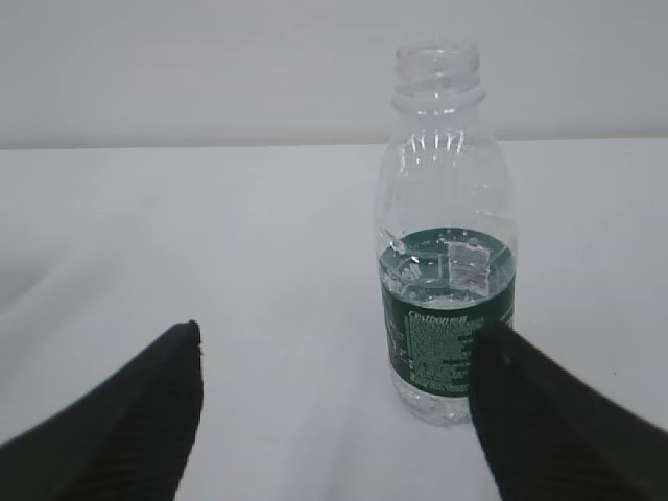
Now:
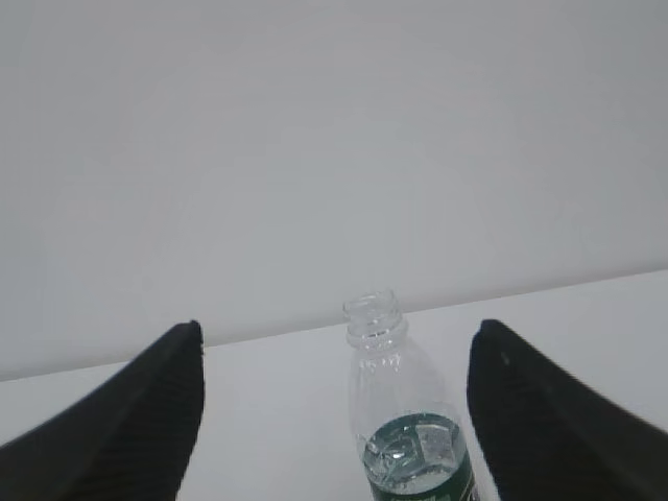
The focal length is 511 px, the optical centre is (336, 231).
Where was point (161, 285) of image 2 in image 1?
[169, 67]
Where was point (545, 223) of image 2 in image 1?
[643, 57]
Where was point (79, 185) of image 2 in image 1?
out of view
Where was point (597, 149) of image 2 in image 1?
out of view
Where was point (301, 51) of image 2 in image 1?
out of view
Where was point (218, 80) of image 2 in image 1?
out of view
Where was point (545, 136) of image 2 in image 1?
out of view
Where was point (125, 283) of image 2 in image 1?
[129, 58]
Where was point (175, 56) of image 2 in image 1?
out of view
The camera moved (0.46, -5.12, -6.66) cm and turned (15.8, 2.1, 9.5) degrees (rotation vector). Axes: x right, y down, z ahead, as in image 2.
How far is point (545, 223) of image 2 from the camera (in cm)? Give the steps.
Same point in image 1: (643, 57)
Lens distortion: small
Without the rotation = (643, 57) rotated by (-15.8, -2.1, -9.5) degrees = (581, 163)
Parallax in y = 163 - 223 = -60 px
Pixels from centre = 163 - 231 = -68 px
Depth = (focal length · move down - pixels from centre · move ahead) / parallax = (511 · (-5.12) - (-68) · (-6.66)) / (-60) = (-2616.32 - 452.88) / (-60) = -3069.2 / (-60) = 51.2 cm
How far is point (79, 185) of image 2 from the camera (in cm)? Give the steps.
Same point in image 1: out of view, so can't triangulate
Depth ≈ 55.3 cm
